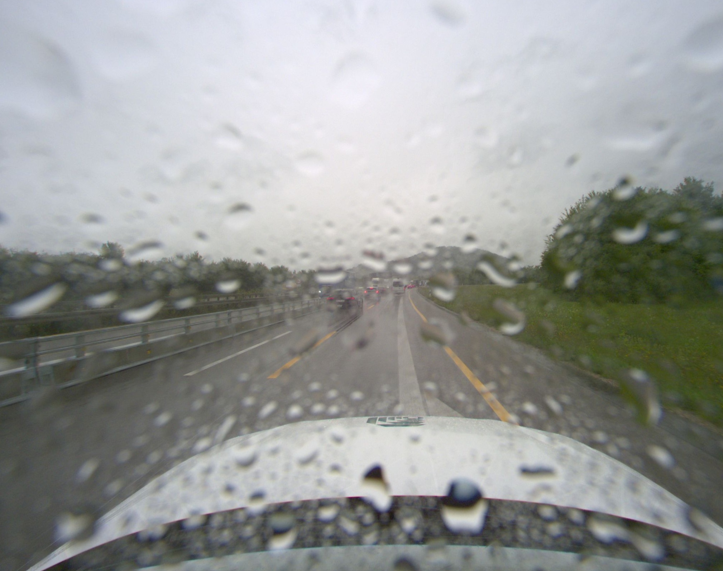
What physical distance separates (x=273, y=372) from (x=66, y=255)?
171 feet

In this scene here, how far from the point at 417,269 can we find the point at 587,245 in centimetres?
2108

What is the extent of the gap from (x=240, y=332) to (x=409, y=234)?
3770cm

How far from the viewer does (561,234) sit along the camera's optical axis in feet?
151

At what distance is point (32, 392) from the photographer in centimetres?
556

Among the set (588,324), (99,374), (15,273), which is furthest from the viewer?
(15,273)

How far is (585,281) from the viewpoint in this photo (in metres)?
26.0

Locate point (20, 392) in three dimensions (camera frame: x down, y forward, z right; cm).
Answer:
(146, 527, -468)

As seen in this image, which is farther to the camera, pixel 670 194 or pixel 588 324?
pixel 588 324

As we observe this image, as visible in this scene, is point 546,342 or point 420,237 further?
point 420,237

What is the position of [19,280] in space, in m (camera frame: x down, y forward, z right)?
(-0.49, 37.17, -33.21)

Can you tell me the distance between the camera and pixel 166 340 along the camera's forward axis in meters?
8.77

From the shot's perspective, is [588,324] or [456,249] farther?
[456,249]

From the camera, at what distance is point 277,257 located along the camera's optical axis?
1899 inches

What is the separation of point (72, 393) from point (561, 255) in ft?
138

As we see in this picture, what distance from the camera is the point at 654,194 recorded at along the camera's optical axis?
4.75 meters

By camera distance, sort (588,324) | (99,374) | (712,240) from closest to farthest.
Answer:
(712,240)
(99,374)
(588,324)

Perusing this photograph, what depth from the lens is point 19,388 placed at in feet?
17.2

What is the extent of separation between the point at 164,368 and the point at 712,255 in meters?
10.9

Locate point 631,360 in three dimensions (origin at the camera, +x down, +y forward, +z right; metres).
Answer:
(1.39, 6.06, 5.05)

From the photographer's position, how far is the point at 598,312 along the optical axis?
1865 cm

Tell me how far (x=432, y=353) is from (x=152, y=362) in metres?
5.98

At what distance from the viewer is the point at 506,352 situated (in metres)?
7.58
